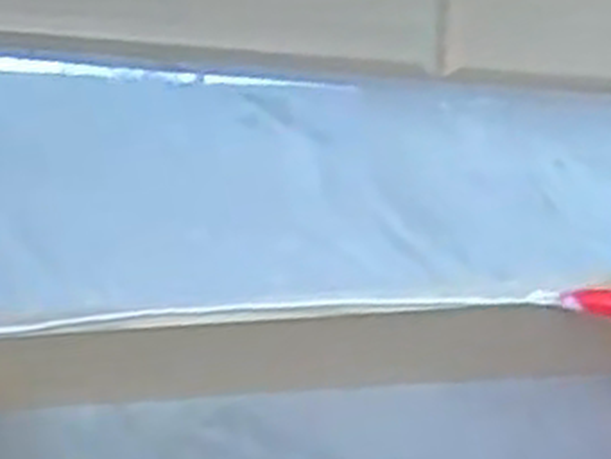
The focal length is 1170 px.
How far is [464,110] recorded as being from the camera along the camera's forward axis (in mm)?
479

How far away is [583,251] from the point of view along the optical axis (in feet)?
1.481

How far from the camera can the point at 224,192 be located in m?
0.463

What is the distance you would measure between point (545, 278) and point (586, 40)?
11.5cm

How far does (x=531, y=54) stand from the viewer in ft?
1.627

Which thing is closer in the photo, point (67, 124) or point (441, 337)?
point (441, 337)

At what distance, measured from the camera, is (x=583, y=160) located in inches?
18.54

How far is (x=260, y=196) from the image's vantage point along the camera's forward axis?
1.519 ft

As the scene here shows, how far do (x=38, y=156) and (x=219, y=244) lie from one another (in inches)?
3.33

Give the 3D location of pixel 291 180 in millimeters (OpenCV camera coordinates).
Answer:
(-6, -20, 466)

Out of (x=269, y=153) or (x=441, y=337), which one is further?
(x=269, y=153)

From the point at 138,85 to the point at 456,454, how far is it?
20.0cm

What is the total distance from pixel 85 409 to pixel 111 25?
18.3 cm

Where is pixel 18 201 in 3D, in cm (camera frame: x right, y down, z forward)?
(-11.4, -1.1, 45.8)

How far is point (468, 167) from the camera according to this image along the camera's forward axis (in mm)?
467

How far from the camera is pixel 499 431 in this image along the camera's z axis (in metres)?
0.411

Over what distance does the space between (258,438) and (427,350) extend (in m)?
0.069

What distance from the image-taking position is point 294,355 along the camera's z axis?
42.9 cm

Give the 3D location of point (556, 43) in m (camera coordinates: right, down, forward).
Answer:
(0.104, -0.078, 0.497)

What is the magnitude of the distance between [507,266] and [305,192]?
0.083 meters
